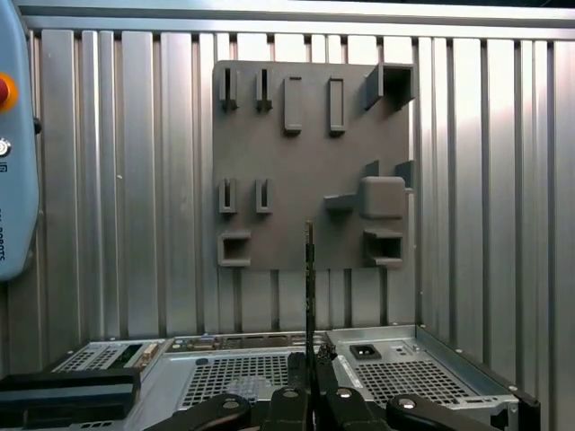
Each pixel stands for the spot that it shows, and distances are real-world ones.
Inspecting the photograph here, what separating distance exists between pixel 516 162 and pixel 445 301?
0.175 m

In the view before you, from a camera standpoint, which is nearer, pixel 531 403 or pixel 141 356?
pixel 531 403

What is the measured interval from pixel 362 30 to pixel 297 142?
14.3 cm

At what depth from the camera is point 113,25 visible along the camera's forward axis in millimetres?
361

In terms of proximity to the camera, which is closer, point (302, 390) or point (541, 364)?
point (302, 390)

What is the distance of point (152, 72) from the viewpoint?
366 mm

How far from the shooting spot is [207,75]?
0.369 metres

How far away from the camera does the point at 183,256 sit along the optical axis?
14.61 inches

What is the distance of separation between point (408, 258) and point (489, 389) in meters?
0.157

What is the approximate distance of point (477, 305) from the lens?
0.394 m

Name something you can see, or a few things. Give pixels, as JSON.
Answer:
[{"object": "stick", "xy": [310, 277]}]

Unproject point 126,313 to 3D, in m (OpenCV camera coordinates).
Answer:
(-0.167, 0.097, 0.369)

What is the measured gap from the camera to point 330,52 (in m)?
0.378

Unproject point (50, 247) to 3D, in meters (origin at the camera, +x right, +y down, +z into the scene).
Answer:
(-0.242, 0.028, 0.362)

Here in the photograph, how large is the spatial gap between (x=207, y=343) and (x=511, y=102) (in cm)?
41.6

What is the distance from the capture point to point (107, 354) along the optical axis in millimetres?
321

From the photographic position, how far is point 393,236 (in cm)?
34.5

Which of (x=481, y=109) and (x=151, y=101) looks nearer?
(x=151, y=101)
